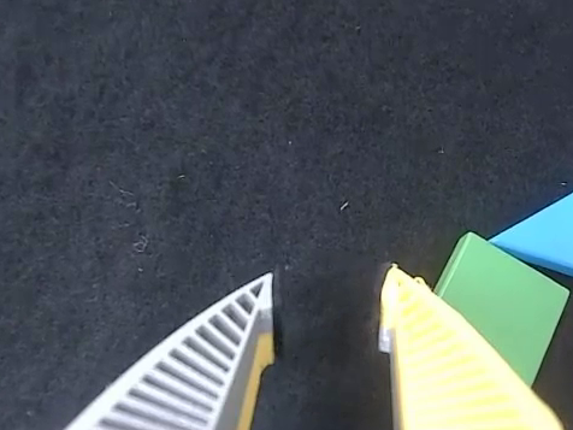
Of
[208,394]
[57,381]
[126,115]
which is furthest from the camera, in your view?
[126,115]

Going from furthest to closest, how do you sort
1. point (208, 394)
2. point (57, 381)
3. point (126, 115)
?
1. point (126, 115)
2. point (57, 381)
3. point (208, 394)

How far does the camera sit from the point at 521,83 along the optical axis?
19.1cm

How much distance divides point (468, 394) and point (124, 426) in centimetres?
5.7

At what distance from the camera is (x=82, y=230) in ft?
0.54

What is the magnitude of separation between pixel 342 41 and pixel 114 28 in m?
0.08

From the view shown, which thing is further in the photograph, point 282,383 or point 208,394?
point 282,383

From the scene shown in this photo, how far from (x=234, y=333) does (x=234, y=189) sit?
2.61 inches

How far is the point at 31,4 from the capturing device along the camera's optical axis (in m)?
0.18

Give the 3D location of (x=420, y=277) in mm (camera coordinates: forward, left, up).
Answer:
(168, -41, -19)

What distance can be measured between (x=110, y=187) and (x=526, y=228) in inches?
5.10

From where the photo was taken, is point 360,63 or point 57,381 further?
point 360,63

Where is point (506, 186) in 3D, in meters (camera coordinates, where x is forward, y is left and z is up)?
(0.179, -0.073, 0.010)

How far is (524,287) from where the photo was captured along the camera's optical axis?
159mm

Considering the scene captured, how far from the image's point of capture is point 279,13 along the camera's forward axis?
0.630 ft

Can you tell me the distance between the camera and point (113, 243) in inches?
6.43

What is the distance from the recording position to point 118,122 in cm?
17.5

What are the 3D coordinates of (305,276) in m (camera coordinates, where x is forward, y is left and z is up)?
(0.165, -0.006, -0.018)

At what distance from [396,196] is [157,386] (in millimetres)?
103

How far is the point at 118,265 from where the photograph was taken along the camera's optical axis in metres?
0.16

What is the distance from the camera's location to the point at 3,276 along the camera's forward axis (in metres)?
0.16

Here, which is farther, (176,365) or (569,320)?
(569,320)

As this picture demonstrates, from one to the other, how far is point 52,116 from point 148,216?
0.147 ft
